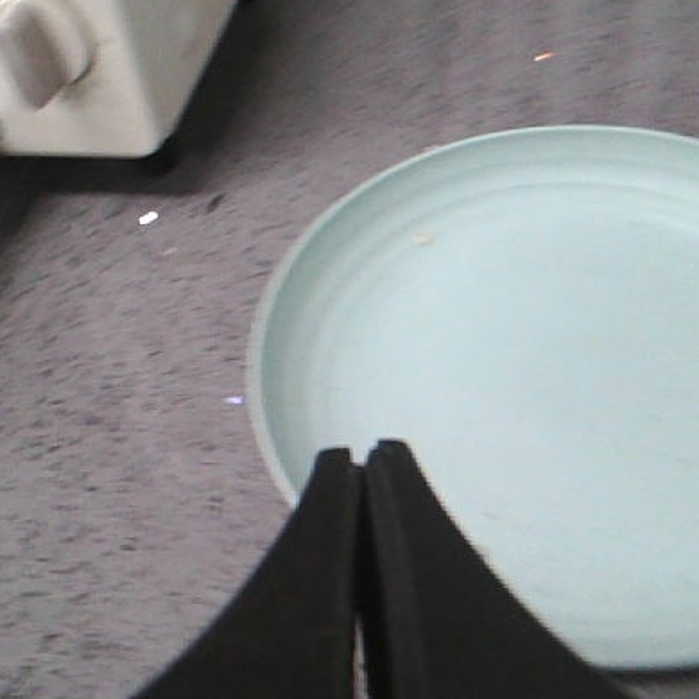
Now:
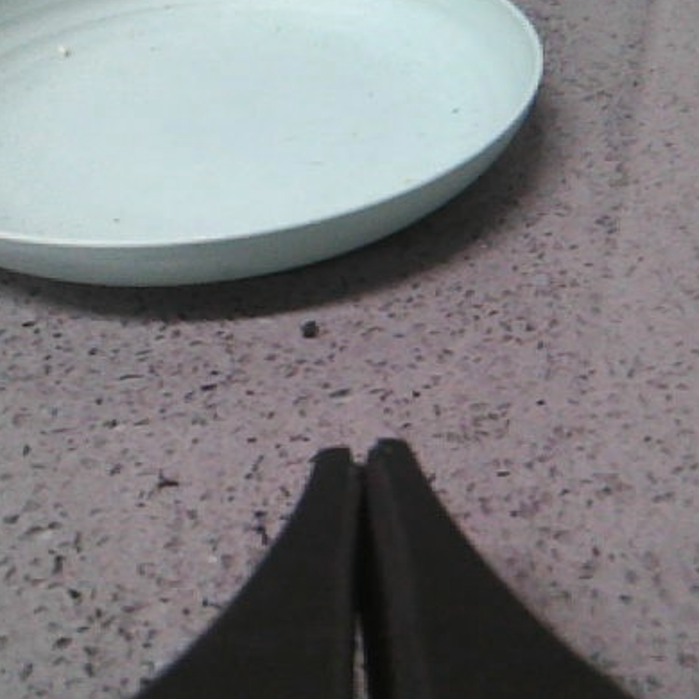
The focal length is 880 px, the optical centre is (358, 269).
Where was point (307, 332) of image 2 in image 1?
out of view
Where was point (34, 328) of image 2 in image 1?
hidden
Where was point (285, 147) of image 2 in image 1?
[652, 427]
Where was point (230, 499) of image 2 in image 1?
out of view
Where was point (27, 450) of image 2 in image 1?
out of view
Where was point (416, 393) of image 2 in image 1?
out of view
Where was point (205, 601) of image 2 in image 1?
out of view
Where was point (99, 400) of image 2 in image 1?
out of view
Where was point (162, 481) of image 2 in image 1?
out of view
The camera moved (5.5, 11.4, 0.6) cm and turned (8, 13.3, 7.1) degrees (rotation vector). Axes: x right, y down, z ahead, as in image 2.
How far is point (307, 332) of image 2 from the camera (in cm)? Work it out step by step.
In image 1: out of view, so can't triangulate
Depth: about 20.4 cm
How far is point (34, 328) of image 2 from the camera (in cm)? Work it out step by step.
In image 1: hidden, so can't triangulate
Depth: about 20.7 cm
